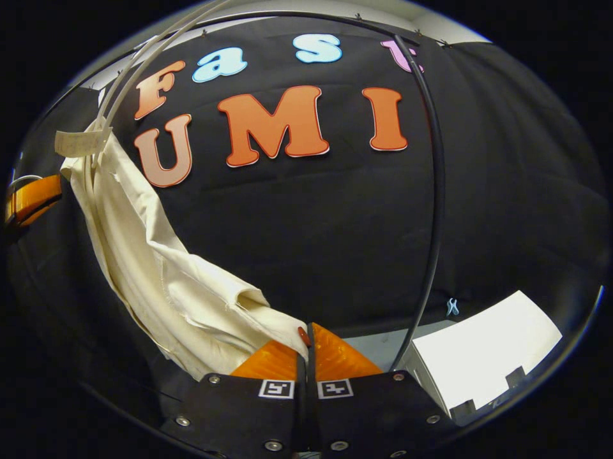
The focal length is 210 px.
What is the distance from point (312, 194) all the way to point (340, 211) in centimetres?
11.4

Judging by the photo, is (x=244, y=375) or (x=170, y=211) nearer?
(x=244, y=375)

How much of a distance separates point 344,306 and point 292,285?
0.25 m

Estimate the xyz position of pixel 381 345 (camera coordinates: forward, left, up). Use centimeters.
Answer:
(89.3, -41.7, -72.3)

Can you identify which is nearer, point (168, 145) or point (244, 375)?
point (244, 375)

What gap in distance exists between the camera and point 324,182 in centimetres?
64.3

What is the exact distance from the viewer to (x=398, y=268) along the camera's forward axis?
0.74 m

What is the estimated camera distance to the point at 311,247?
70.7 centimetres

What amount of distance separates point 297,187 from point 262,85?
0.46m

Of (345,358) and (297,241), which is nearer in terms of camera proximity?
(345,358)

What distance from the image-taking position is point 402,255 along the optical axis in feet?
2.37

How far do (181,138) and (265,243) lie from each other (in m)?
0.56

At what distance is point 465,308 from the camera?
2.683 feet

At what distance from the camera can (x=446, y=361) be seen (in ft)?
0.98

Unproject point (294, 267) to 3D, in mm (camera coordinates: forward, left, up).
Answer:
(732, 45, -158)

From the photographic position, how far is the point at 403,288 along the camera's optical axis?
768 mm

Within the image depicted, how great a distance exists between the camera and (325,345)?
0.10 metres

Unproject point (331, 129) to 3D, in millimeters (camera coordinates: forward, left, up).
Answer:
(588, -81, 373)

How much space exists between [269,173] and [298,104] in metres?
0.29

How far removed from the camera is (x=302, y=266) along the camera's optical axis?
730 millimetres

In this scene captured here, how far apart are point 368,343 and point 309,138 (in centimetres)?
115.3
